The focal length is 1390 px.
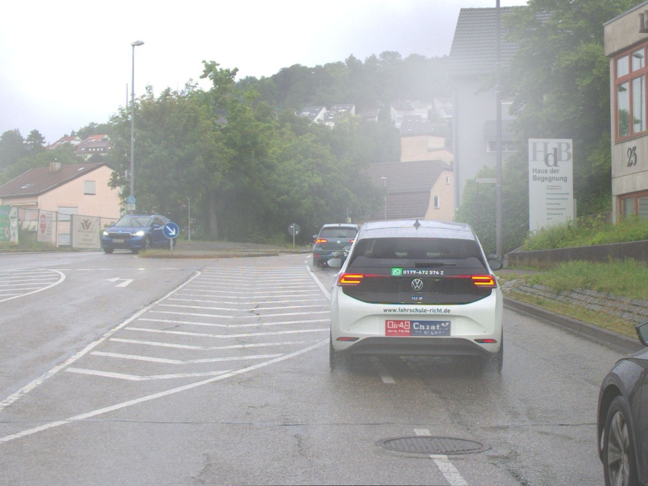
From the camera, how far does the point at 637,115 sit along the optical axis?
41778 mm

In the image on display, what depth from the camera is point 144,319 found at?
2114 cm

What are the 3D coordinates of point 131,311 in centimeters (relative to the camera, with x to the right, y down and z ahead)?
(-315, 111, 2275)

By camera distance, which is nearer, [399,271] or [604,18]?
[399,271]

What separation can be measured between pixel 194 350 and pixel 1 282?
1692 centimetres

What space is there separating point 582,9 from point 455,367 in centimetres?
3152

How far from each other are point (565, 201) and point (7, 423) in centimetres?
3151

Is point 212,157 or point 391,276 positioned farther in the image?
point 212,157

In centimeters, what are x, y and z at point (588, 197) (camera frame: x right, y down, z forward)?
(964, -163, 5039)

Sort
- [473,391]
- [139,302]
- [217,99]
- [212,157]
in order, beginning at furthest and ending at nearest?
[217,99]
[212,157]
[139,302]
[473,391]

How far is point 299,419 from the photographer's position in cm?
1085

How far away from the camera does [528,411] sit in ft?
38.0

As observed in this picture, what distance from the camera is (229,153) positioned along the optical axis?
236ft

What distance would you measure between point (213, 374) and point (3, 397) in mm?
2411

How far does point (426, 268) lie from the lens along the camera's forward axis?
13.3 meters

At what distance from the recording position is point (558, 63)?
45.2 m

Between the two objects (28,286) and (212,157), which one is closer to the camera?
(28,286)

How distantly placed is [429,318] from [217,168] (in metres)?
58.5

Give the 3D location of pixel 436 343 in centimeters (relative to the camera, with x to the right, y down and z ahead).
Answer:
(107, 94, 1313)

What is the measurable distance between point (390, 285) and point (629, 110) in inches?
1073

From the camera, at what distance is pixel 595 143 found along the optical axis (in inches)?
1733

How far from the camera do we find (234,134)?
7989 centimetres

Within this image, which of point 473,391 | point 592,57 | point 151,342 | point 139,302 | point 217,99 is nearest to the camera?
point 473,391
